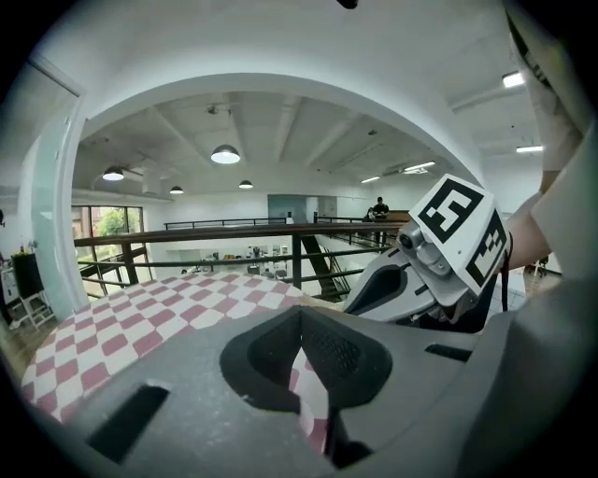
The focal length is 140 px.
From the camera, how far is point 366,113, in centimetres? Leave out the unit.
114.4
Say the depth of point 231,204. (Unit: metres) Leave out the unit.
6.506
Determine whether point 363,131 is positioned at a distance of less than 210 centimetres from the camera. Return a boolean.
false
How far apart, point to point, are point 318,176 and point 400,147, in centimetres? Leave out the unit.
433.5
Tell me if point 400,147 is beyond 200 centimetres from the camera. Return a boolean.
true
